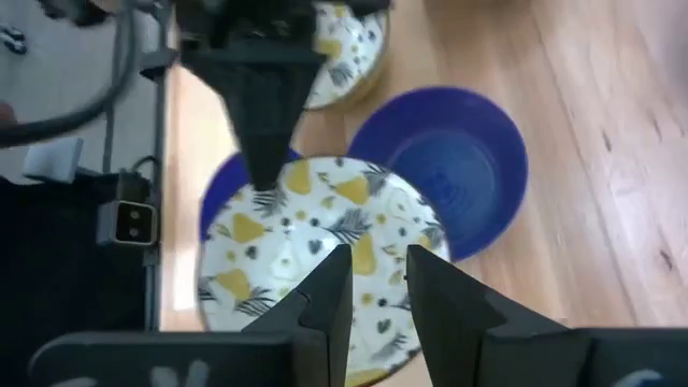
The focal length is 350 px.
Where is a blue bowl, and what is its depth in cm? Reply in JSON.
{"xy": [441, 134], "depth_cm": 26.6}
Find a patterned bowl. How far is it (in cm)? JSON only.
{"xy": [340, 202], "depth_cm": 19.6}
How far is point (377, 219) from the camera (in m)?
0.187
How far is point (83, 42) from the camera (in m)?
2.087
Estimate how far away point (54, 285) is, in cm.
53.1
